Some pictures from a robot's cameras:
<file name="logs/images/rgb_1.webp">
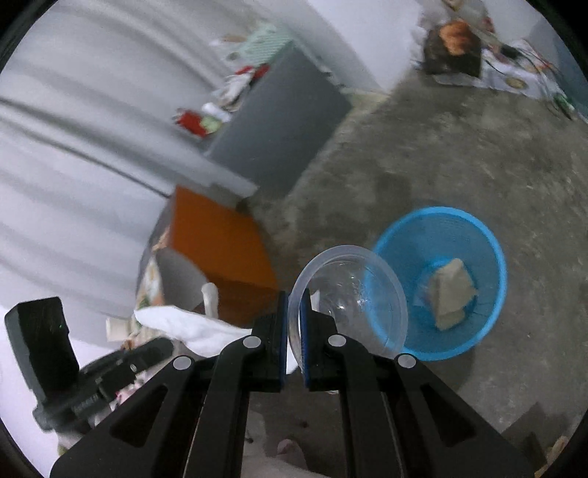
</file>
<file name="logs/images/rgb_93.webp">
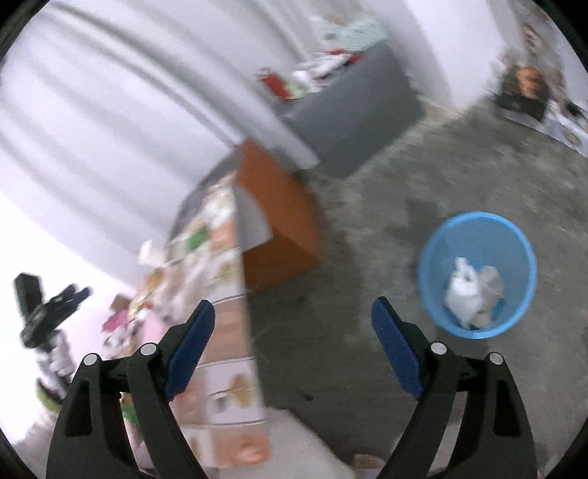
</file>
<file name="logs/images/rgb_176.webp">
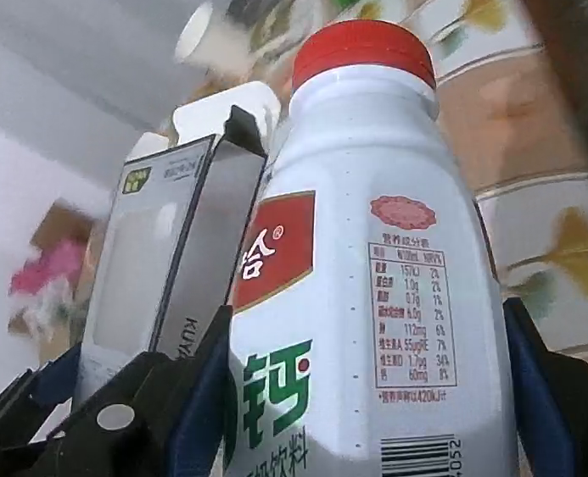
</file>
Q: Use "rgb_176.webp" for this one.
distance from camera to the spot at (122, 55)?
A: Roughly 141.0 centimetres from the viewpoint.
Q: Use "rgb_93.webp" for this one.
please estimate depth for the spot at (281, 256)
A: 82.3 centimetres, roughly.
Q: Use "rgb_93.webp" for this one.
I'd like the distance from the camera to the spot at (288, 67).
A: Somewhere near 89.1 centimetres.
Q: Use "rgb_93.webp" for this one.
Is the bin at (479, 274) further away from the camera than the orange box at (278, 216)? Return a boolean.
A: false
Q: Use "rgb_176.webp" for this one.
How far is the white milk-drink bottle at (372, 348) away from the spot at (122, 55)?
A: They're about 152.3 centimetres apart.
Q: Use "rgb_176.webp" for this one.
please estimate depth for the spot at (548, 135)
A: Approximately 26.7 centimetres.
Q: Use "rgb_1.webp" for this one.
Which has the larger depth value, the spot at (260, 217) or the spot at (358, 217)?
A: The spot at (260, 217), I'd say.
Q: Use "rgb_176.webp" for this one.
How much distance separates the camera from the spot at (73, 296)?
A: The depth is 142.4 centimetres.
